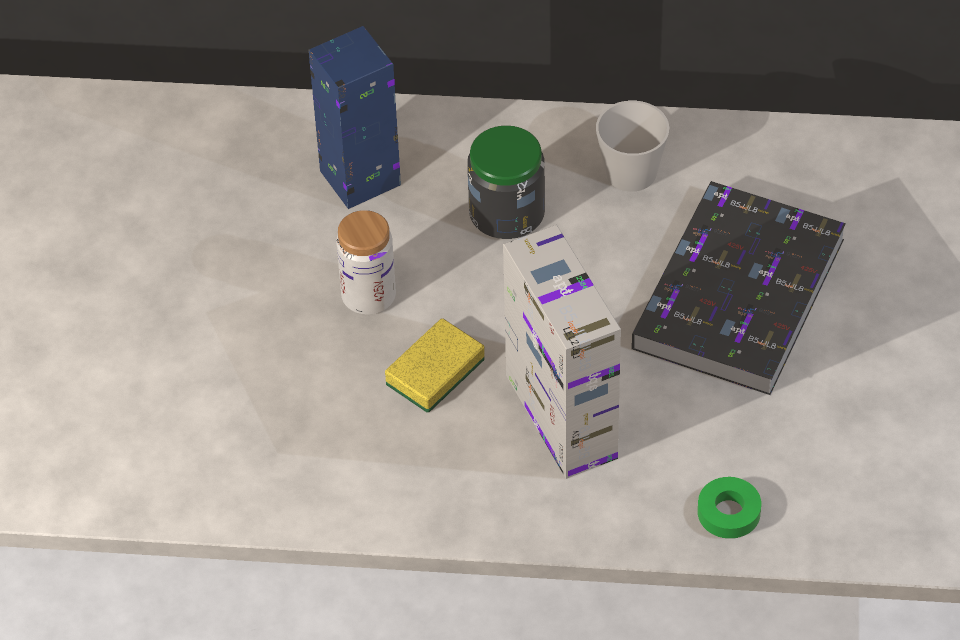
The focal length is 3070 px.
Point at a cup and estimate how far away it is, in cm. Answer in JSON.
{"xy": [632, 143], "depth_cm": 367.3}
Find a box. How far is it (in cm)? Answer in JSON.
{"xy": [562, 350], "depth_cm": 322.5}
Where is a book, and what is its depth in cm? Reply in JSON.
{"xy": [739, 287], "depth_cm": 352.0}
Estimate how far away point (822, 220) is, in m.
3.579
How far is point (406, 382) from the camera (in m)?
3.451
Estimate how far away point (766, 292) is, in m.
3.515
